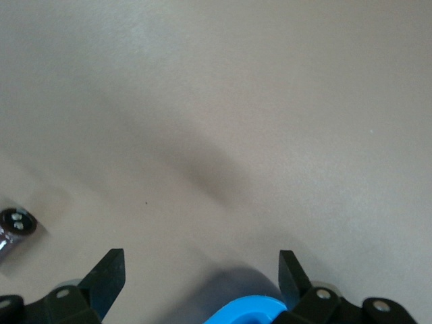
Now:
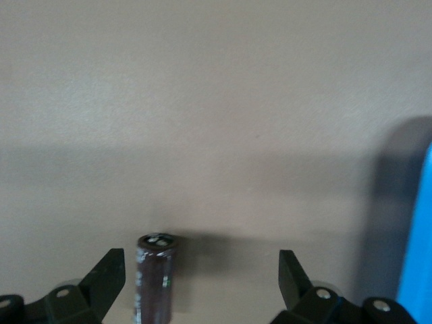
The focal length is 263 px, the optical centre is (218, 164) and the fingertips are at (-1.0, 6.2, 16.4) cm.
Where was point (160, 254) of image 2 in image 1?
[8, 235]
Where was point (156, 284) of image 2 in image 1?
out of view
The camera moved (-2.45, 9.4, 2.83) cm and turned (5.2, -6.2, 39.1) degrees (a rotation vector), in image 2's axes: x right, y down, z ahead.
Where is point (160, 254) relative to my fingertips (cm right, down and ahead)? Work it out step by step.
In image 1: (8, 235)
Lens distortion: small
Corrected for the turn = (8, 235) rotated by (-5.2, 6.2, -39.1) degrees = (136, 362)
Disparity in y = 362 - 254 = 108 px
Pixels from centre = 362 - 164 = 198 px
Depth = (focal length · move down - pixels from centre · move ahead) / disparity = (263 · 9.4 - 198 · 2.83) / 108 = (2472.2 - 560.34) / 108 = 1911.86 / 108 = 17.7 cm
Right of the camera = (x - centre x) · depth / focal length = (160 - 218) · 17.7 / 263 = -3.9 cm
Down from the camera = (y - centre y) · depth / focal length = (254 - 164) · 17.7 / 263 = 6.1 cm
From the fingertips = (right, down, depth) - fingertips = (-3.9, 6.1, 17.7) - (-1.0, 6.2, 16.4) = (-2.9, -0.1, 1.3) cm
Is that point where the fingertips would close? maybe
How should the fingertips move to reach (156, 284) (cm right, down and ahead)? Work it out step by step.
In image 1: out of view, so can't triangulate
Estimated depth ≈ 18.0 cm
Right of the camera = (x - centre x) · depth / focal length = (156 - 218) · 18.0 / 263 = -4.2 cm
Down from the camera = (y - centre y) · depth / focal length = (284 - 164) · 18.0 / 263 = 8.2 cm
From the fingertips = (right, down, depth) - fingertips = (-4.2, 8.2, 18.0) - (-1.0, 6.2, 16.4) = (-3.2, 2.0, 1.6) cm
Is that point where the fingertips would close? no
